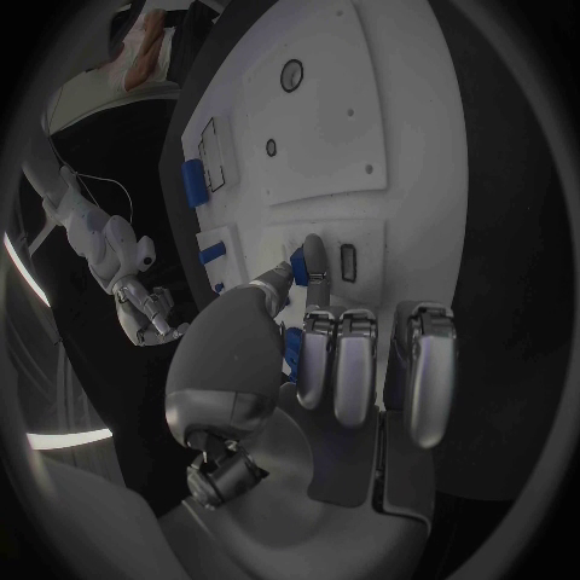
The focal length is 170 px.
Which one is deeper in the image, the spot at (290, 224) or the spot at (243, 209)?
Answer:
spot at (243, 209)
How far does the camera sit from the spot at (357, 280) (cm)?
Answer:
11.5
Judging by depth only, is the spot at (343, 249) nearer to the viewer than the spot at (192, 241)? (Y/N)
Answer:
Y
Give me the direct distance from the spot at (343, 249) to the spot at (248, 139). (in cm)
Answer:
13.1
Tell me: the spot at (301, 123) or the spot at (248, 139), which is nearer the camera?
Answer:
spot at (301, 123)
